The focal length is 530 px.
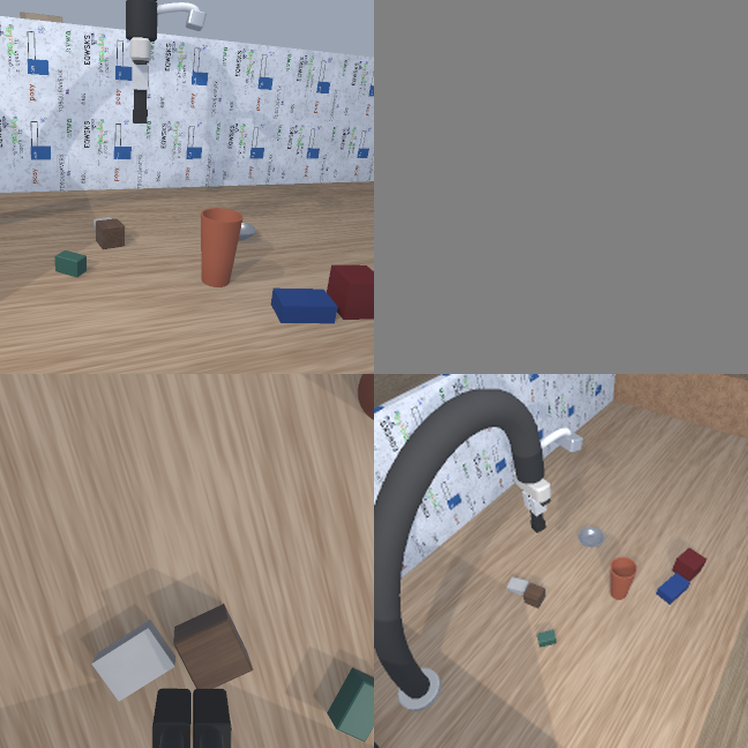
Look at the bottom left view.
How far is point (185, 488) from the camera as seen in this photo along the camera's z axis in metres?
0.392

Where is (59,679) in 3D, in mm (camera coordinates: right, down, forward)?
(-100, 94, 418)

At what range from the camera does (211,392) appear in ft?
1.245

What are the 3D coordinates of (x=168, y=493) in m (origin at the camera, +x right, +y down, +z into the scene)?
(-0.014, -0.050, 0.392)

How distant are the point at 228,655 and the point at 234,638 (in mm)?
14

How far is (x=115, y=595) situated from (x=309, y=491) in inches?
6.53

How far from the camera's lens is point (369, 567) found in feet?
1.321

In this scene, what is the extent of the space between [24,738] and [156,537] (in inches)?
7.67

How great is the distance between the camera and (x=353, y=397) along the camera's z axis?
380 millimetres

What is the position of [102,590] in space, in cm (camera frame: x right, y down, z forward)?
(-6.5, 2.3, 40.5)

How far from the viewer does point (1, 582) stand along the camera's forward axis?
0.404 metres

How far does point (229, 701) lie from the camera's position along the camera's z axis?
16.60 inches

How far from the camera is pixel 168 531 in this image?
39.7 cm

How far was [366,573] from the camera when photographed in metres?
0.403

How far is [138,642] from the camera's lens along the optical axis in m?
0.390
